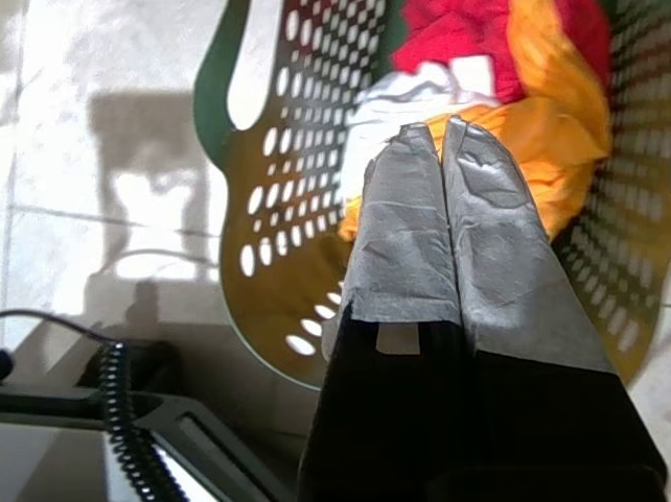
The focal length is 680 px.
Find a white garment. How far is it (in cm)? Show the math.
Position in the image: (410, 97)
Edge pixels: (343, 154), (490, 59)
Span in the image = √((490 - 343)² + (154 - 59)²) = 175 px
Physical span ≈ 15.3 cm
Depth = focal length × physical span / span in the image = 680 × 15.3 / 175 = 59.5 cm
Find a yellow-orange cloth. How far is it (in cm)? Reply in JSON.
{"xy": [554, 128], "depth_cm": 50.8}
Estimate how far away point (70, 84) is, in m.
0.752
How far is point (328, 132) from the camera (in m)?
0.564
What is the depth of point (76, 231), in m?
0.755
